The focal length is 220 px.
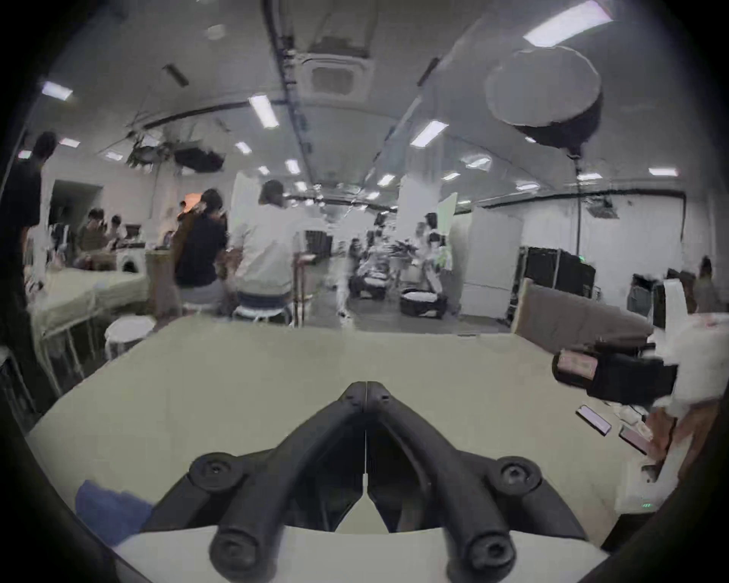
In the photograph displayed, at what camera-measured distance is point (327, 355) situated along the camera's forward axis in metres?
0.772

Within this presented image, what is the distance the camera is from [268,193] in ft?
4.005

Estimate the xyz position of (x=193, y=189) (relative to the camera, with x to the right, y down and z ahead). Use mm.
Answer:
(-5348, -3183, 4822)

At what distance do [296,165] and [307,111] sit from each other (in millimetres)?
2075

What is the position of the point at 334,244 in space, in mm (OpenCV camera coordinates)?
(-1117, -1725, 7592)

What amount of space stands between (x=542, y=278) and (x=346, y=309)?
3742 mm

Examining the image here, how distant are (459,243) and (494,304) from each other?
3.880ft

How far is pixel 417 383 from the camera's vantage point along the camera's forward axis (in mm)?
647

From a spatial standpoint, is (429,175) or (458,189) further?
(458,189)

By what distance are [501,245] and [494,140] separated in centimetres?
454.7

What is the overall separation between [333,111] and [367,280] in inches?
198.57

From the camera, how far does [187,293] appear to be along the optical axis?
1061mm

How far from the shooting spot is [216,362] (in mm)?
580

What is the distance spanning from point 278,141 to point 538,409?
25.437ft

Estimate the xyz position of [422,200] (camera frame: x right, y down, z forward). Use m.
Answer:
(1.610, -2.577, 5.623)

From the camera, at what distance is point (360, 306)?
10.557 feet

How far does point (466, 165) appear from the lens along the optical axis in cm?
614.5

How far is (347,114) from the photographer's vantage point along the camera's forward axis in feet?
15.597

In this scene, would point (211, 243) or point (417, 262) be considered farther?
point (417, 262)

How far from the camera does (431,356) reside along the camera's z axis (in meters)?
0.849

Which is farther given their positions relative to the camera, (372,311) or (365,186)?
(365,186)

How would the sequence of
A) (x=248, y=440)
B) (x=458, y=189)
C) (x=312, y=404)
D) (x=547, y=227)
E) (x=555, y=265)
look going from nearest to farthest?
(x=248, y=440) → (x=312, y=404) → (x=555, y=265) → (x=547, y=227) → (x=458, y=189)

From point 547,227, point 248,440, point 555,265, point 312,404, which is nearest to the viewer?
point 248,440
